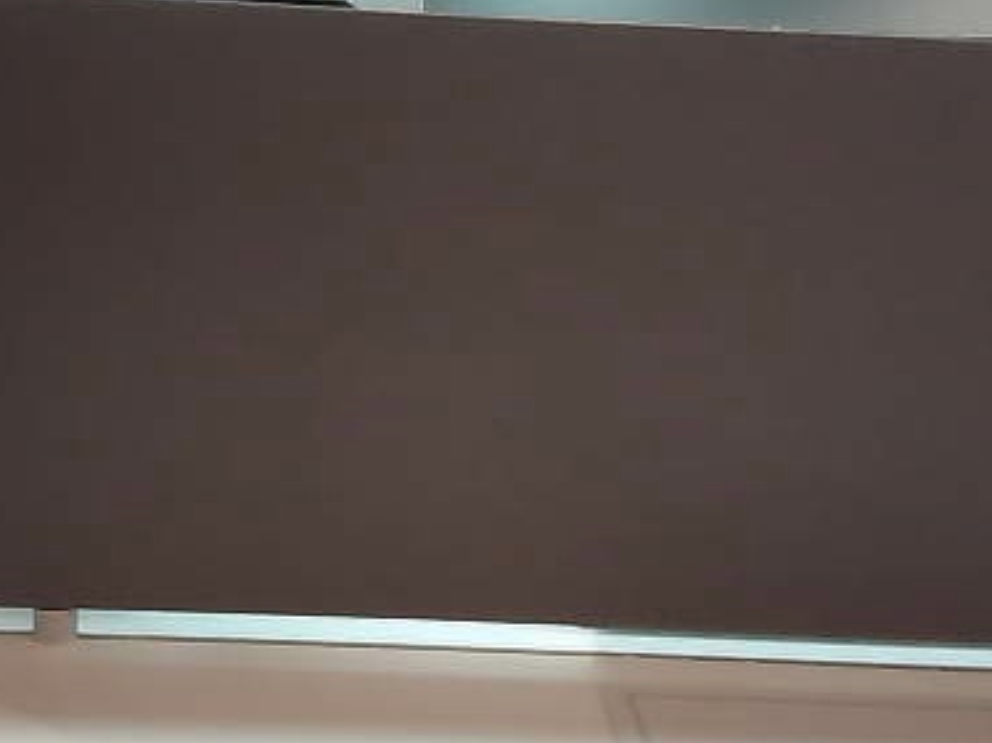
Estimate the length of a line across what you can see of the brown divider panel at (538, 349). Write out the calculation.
Physical size ~ 31.9 cm
Endpoints: (528, 620), (552, 25)
Size in pixels = sqrt((552 - 528)**2 + (620 - 25)**2) = 595 px
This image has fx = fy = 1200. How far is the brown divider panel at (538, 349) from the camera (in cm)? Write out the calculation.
Distance = focal length * physical size / size in pixels = 1200 * 31.9 / 595 = 64.3 cm
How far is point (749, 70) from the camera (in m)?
0.579
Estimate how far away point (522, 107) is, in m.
0.583
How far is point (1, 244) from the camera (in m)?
0.601
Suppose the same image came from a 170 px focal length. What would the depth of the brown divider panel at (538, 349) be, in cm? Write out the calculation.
Distance = focal length * physical size / size in pixels = 170 * 31.9 / 595 = 9.1 cm
